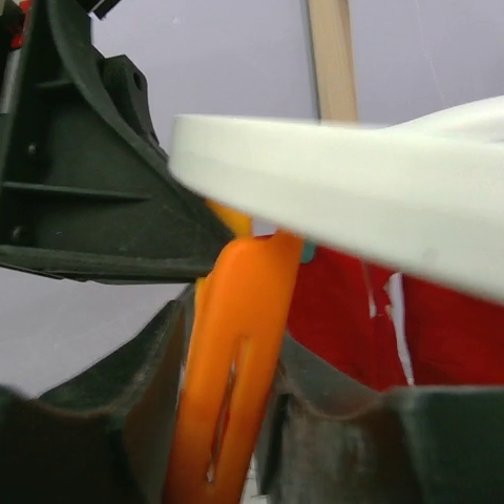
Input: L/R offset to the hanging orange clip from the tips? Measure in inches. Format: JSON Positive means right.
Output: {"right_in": 0.2}
